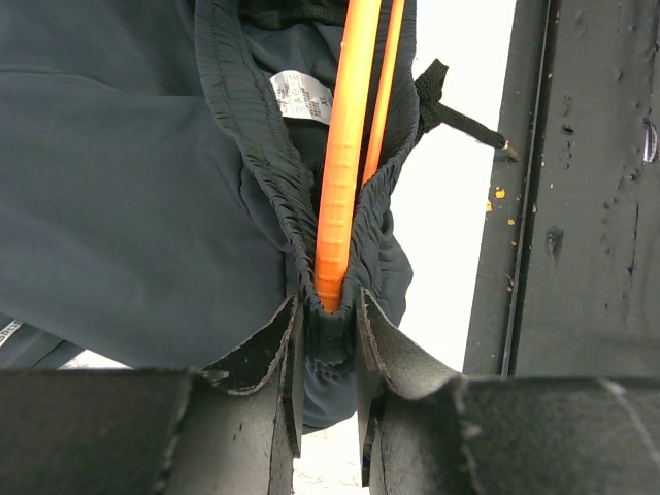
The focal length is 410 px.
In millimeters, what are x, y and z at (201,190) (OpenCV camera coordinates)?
(-92, -40, 275)

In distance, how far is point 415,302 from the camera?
0.259 meters

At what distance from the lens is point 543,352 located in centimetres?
24.6

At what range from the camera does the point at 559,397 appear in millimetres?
32

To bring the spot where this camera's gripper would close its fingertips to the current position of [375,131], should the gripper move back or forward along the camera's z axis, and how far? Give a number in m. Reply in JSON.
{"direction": "forward", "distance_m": 0.035}

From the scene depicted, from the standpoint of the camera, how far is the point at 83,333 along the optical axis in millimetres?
270

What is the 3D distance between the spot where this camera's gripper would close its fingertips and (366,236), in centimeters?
2.8

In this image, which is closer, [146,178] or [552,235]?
[552,235]

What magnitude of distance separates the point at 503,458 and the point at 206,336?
0.842ft

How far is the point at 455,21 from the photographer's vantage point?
278 millimetres

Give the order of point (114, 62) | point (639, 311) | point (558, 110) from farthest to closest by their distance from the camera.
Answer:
point (114, 62) → point (558, 110) → point (639, 311)

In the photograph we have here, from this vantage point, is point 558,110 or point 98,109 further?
point 98,109

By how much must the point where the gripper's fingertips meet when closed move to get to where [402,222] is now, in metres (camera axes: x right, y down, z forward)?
(0.045, -0.036, 0.117)

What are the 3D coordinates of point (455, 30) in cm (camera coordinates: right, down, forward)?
(8.2, -15.1, 27.7)

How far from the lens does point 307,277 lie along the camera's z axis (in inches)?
5.53

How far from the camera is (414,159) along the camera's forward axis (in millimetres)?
270

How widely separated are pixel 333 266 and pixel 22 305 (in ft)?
0.843

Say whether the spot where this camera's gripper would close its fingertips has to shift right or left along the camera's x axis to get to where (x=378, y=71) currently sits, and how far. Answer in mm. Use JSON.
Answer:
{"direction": "right", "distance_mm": 22}

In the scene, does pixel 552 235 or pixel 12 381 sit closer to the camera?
pixel 12 381

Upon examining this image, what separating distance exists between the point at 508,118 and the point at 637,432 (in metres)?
0.274

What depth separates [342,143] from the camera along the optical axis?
0.137 meters

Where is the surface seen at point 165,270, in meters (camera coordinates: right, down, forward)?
(-0.114, 0.014, 0.268)

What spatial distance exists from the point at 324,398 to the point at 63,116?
27.8cm

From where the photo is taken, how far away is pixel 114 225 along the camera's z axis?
275mm

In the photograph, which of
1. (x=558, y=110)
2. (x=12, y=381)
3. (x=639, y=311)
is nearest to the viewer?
(x=12, y=381)

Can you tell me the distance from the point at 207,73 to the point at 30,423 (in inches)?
7.87

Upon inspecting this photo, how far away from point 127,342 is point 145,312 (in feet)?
0.077
